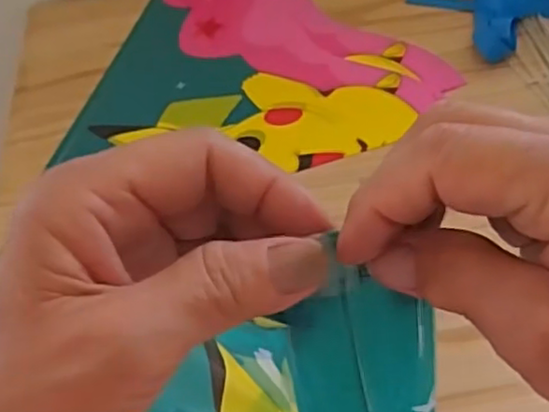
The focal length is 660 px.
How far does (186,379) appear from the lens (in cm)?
39.7

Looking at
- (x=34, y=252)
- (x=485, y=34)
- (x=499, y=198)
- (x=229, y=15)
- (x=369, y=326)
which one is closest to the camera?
(x=499, y=198)

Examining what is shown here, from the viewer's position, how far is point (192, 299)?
0.592ft

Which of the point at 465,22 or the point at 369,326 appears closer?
the point at 369,326

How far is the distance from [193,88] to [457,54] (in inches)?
12.91

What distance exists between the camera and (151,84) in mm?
882

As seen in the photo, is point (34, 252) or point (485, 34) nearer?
point (34, 252)

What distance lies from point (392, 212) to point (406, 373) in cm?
8.9

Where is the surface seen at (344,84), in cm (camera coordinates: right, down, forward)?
(8.6, -14.4, 81.3)

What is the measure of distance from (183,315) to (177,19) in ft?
2.74

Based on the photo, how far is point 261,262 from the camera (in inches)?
7.45

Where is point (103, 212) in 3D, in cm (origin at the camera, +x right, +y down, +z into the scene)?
(-4.5, 0.2, 18.9)

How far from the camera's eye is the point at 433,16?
871 mm

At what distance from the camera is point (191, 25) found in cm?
94.6

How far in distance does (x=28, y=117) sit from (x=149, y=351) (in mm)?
785

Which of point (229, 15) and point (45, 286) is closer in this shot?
point (45, 286)

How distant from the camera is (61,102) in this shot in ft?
2.98

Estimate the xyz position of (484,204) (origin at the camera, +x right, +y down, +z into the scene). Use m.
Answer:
(0.053, -0.001, 0.163)

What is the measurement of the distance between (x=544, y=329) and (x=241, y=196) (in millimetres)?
96

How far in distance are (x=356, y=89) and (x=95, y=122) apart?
313 mm

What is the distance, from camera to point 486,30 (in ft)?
2.59

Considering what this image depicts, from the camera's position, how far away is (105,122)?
0.84 metres

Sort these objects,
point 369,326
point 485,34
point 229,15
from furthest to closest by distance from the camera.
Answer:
point 229,15, point 485,34, point 369,326
